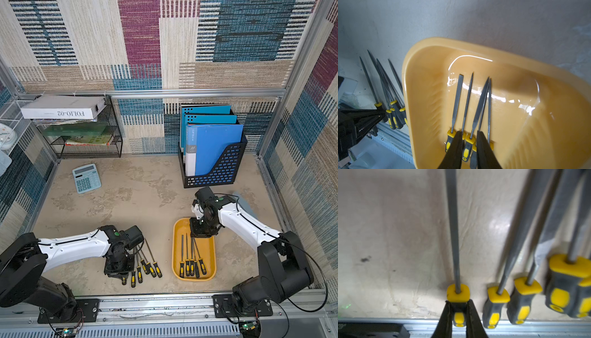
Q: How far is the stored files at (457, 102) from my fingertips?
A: Around 7.3 cm.
